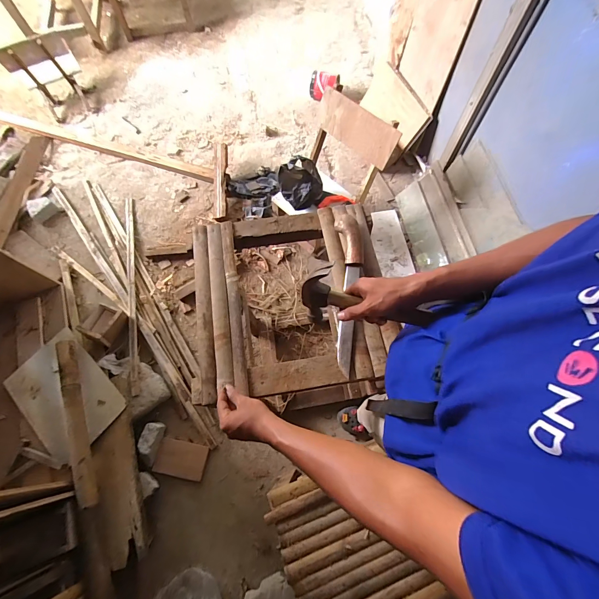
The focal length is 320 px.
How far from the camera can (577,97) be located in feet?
2.90

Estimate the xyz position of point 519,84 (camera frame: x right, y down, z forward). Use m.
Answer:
(0.753, -0.736, 1.096)

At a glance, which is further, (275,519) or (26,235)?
(26,235)

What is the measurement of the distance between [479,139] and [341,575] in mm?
1578

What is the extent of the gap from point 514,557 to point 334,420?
1.17 m

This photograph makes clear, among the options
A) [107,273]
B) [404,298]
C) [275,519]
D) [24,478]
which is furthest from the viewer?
[107,273]

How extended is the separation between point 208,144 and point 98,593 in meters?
2.12

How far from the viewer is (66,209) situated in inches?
69.48

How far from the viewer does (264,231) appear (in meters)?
0.77

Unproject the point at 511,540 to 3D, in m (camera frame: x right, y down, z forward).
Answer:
(0.137, 0.156, 0.208)

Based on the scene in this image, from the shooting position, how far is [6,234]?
1.64m

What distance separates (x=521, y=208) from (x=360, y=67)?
1.69m

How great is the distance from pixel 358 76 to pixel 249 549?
2688mm

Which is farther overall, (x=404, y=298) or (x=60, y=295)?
(x=60, y=295)

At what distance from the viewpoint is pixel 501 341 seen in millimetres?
289

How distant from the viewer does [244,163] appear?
1.84 metres

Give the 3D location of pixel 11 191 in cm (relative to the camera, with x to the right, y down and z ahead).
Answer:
(-158.3, -59.2, 176.5)

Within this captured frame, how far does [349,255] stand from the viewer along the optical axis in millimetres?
701

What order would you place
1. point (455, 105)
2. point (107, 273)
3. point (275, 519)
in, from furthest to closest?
point (107, 273) > point (455, 105) > point (275, 519)

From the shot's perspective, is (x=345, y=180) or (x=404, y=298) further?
(x=345, y=180)

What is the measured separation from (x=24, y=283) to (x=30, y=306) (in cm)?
11.2

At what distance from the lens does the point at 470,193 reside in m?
1.39

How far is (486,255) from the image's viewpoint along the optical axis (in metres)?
0.44
